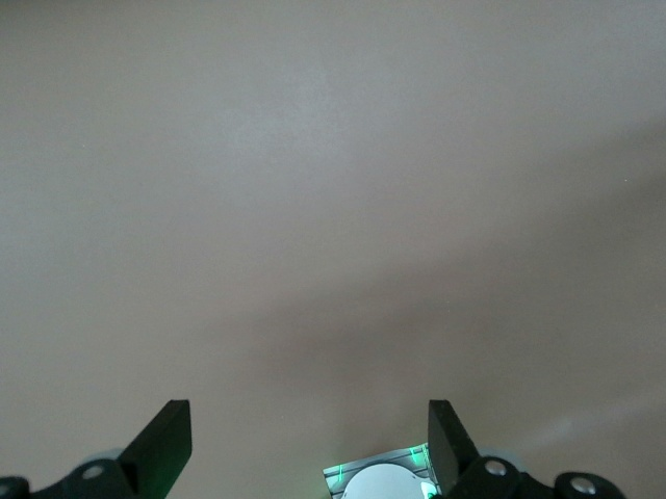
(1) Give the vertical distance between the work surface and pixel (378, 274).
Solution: 0.0in
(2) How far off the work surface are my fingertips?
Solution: 19.0in
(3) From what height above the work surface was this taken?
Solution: 25.0in
